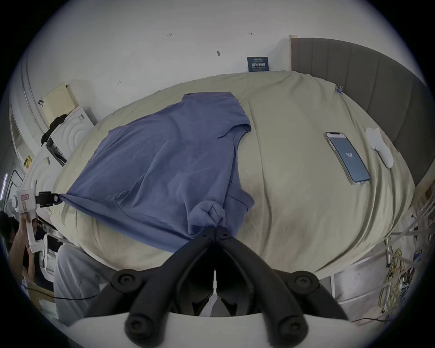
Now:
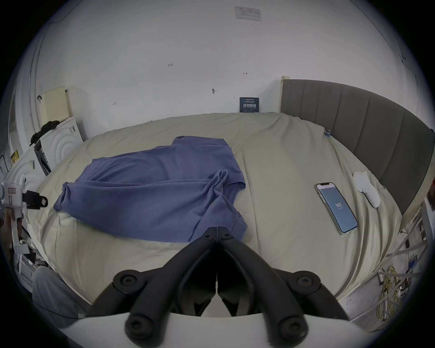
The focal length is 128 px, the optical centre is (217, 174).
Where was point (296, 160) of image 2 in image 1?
[305, 110]
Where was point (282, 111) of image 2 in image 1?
[293, 69]
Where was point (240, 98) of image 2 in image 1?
[248, 58]
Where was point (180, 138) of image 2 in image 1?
[188, 95]
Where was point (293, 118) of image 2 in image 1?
[304, 75]
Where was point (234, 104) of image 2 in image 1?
[242, 65]
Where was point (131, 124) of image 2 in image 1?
[139, 97]
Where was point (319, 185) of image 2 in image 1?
[328, 133]
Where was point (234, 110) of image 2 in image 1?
[243, 70]
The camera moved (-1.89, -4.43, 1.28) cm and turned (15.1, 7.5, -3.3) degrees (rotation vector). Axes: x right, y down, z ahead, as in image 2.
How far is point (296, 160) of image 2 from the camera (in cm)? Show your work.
In image 1: (305, 110)
Lens distortion: too large to triangulate
Depth by eye ≈ 34.8 cm
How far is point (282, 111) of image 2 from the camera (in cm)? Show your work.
In image 1: (293, 69)
Lens distortion: too large to triangulate
Depth by eye ≈ 91.2 cm
